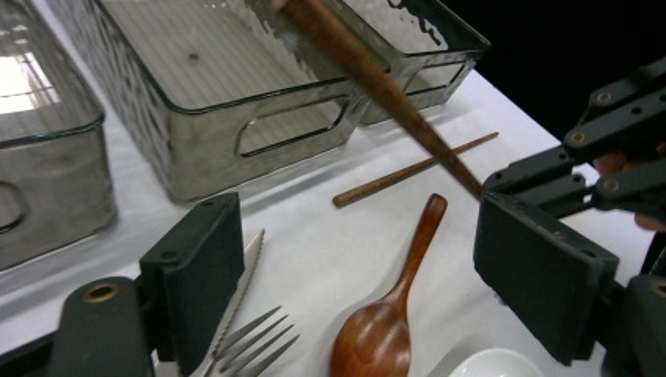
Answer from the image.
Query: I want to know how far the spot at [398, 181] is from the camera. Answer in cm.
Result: 28.5
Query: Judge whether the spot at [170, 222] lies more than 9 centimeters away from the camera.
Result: Yes
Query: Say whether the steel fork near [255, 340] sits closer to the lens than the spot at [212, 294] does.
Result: No
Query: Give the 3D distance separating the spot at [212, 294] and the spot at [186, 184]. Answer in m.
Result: 0.123
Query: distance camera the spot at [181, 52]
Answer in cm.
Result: 28.3
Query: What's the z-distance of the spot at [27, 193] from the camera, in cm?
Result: 13.0
